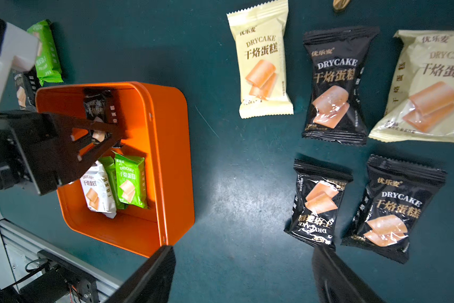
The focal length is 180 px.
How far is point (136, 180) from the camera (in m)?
0.252
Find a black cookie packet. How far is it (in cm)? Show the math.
Location: (403, 186)
Edge pixels: (380, 254), (409, 162)
Apparent span = √((409 - 380)² + (254 - 162)²) = 96 px
True span ≈ 8.6 cm
Depth = focal length × true span / apparent span = 180 × 8.6 / 96 = 16.1 cm
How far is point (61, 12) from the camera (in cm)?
26.9
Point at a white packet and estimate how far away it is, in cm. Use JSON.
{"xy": [94, 181], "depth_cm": 25.5}
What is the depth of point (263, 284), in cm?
23.7
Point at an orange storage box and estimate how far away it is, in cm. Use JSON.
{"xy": [151, 108], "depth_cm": 17.7}
